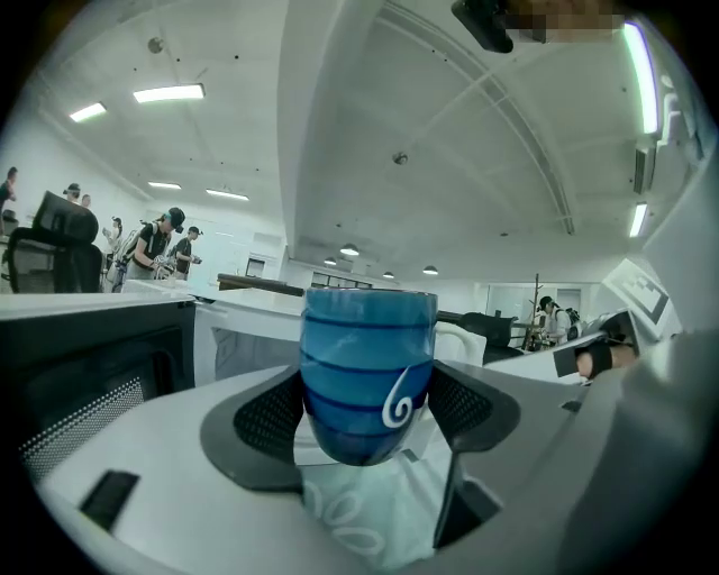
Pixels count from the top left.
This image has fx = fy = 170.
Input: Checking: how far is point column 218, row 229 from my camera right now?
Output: Depth: 11.9 feet.
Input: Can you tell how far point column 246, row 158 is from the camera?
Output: Maybe 8.8 feet.
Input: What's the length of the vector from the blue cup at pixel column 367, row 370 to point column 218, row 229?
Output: approx 17.8 feet
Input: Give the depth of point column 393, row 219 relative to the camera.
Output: Point column 393, row 219 sits about 13.7 feet away.
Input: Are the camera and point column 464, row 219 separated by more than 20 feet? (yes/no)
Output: no
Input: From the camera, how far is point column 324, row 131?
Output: Close to 6.6 feet.
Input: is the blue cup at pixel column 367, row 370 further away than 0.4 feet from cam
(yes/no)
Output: no
